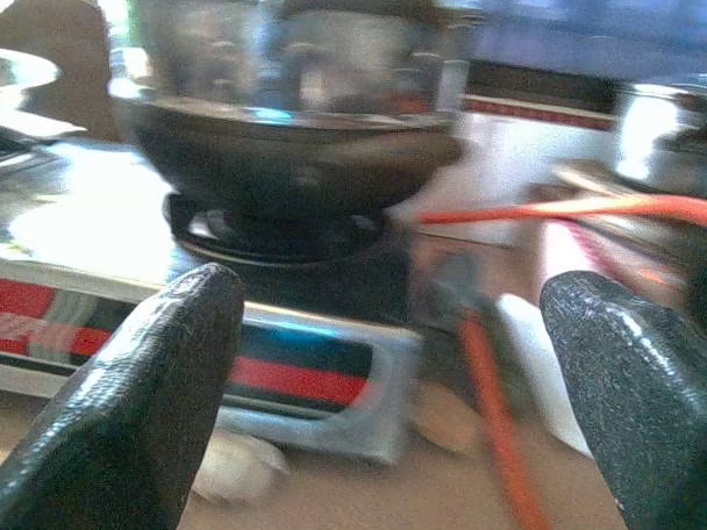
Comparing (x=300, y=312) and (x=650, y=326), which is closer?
(x=650, y=326)

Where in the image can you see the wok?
(284, 162)

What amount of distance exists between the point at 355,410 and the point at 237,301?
0.195m

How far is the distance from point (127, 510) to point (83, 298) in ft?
0.804

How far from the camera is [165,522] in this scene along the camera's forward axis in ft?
0.228

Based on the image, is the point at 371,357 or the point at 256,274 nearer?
the point at 371,357

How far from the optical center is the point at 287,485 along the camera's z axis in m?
0.279

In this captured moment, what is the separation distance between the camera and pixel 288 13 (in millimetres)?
254

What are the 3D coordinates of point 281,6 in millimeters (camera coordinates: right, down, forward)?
(-39, -140, 252)

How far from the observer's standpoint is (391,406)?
280 millimetres

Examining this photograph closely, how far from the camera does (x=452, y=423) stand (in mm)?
320

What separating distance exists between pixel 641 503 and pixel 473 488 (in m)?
0.252

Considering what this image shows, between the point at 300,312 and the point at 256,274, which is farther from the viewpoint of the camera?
the point at 256,274

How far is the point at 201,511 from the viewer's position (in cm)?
25.9

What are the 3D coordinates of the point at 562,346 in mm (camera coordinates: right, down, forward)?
(42, 16, 95)

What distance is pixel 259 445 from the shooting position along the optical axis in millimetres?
270

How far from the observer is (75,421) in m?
0.057

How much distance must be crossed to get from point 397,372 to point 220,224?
0.552 ft
